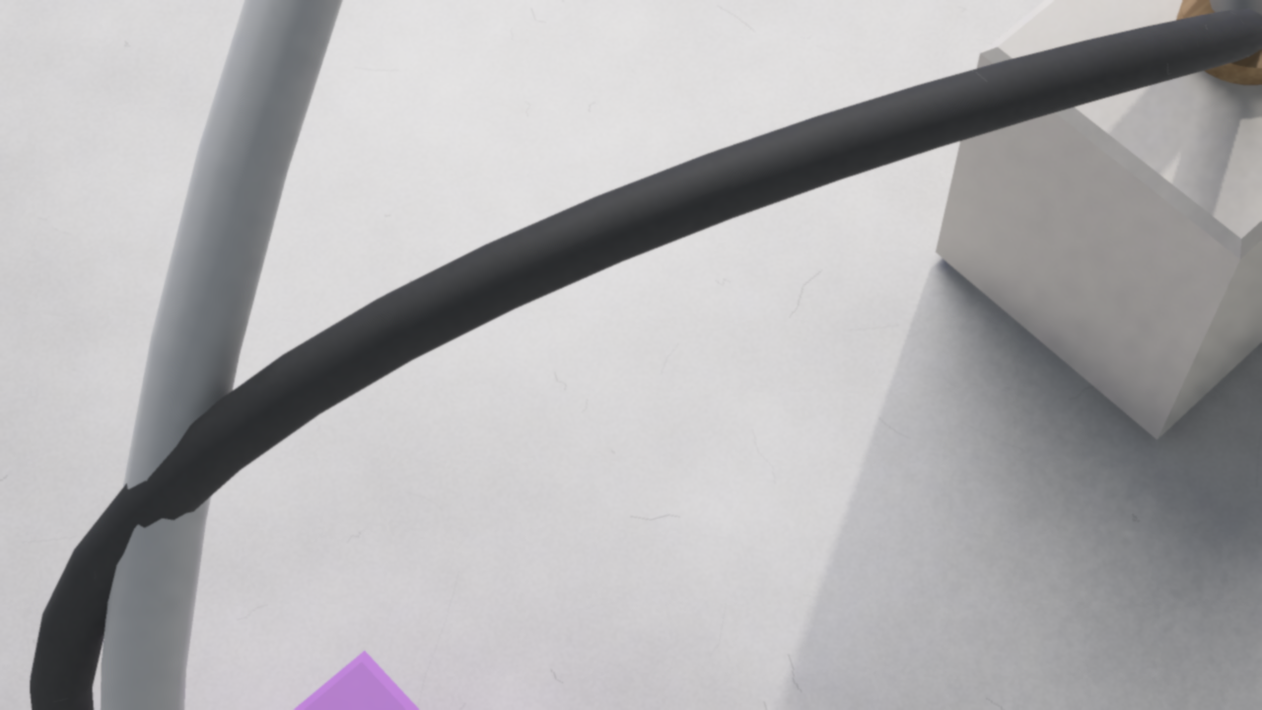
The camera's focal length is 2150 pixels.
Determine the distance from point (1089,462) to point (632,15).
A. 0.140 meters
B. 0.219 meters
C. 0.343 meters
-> A.
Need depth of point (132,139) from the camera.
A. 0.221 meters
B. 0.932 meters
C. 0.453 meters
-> C.
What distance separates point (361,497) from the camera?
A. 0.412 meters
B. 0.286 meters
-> A.
